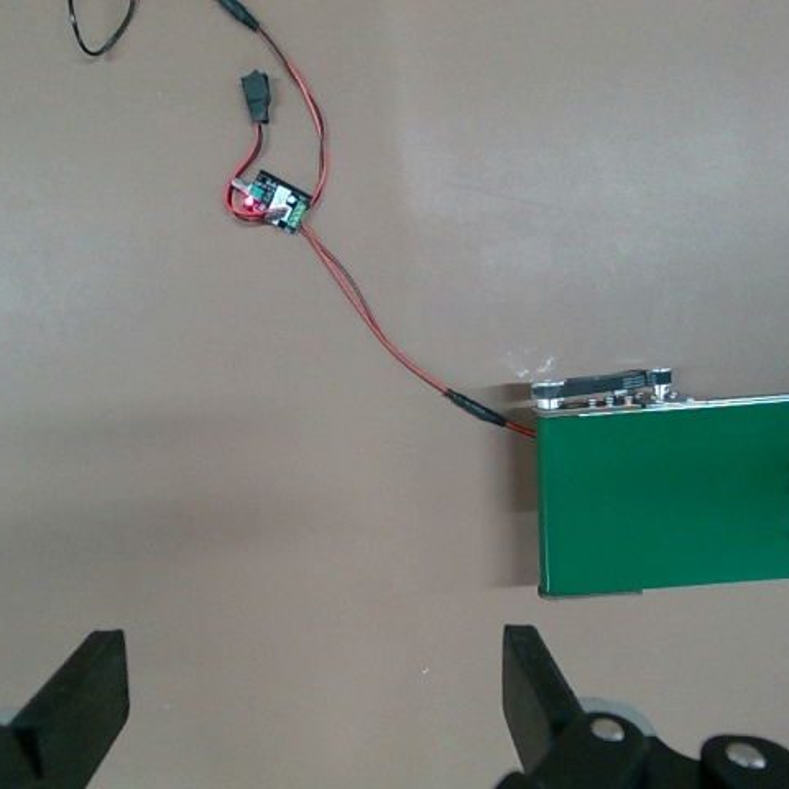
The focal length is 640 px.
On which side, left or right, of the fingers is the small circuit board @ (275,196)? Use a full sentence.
In this image, the small circuit board @ (275,196) sits on the gripper's left.

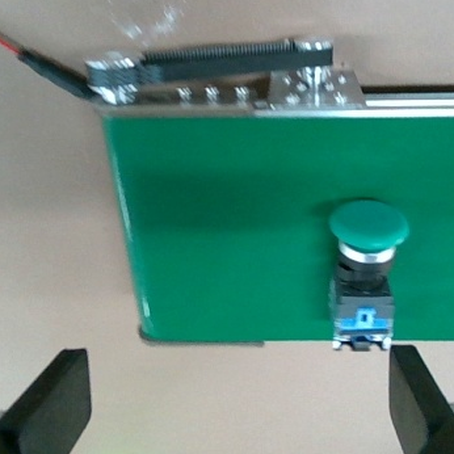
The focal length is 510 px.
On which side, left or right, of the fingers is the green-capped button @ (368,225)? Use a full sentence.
In this image, the green-capped button @ (368,225) sits on the gripper's right.

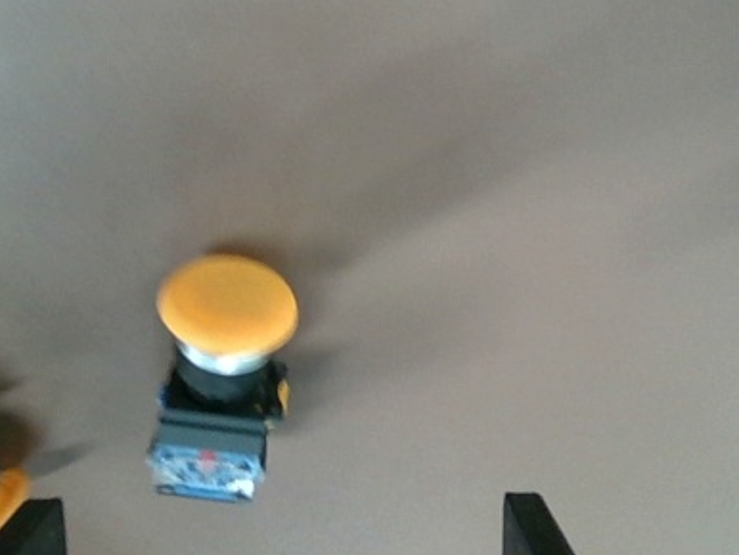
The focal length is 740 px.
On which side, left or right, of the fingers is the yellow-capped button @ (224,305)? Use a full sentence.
In this image, the yellow-capped button @ (224,305) sits on the gripper's left.

